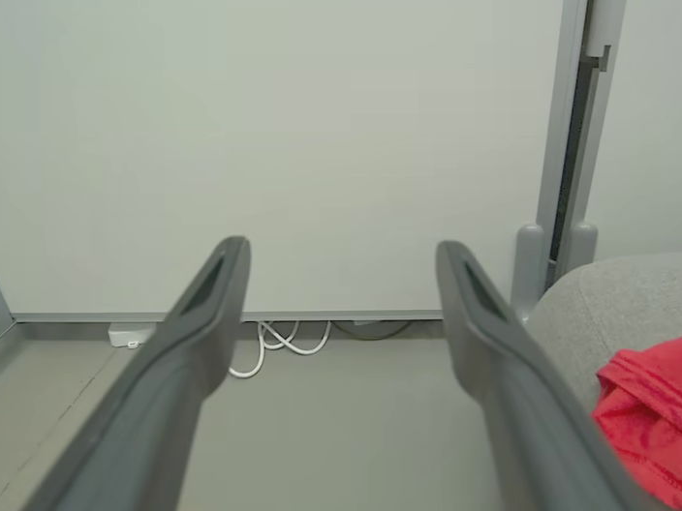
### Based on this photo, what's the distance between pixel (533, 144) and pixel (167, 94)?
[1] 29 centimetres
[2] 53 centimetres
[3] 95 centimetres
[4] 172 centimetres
2

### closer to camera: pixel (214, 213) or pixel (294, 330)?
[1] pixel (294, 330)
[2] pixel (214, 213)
2

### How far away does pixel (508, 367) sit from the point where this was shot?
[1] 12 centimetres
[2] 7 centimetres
2

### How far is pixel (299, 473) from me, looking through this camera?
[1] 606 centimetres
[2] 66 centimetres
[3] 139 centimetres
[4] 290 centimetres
2

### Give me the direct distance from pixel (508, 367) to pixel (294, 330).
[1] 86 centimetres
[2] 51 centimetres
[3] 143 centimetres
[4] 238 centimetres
1

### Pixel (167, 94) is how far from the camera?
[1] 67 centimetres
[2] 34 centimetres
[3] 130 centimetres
1

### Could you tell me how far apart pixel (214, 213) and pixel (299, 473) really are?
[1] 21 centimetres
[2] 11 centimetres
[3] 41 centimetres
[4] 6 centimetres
3

